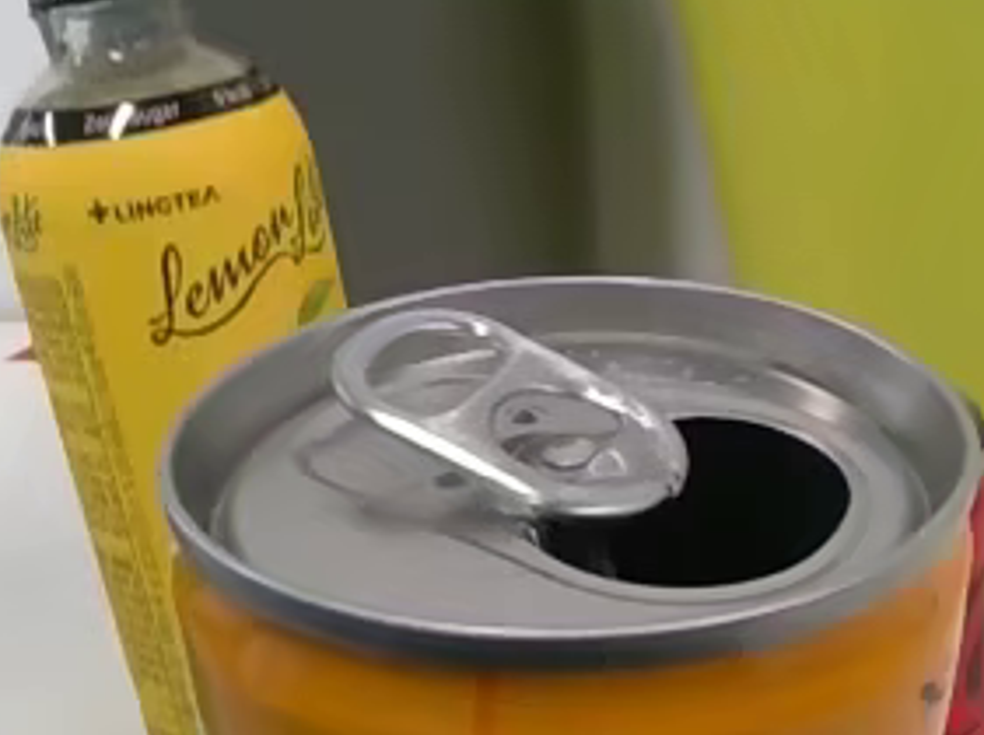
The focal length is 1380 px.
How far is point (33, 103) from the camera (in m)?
0.265
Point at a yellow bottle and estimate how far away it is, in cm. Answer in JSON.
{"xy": [148, 211], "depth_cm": 25.4}
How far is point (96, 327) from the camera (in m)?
0.260
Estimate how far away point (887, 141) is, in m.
0.338
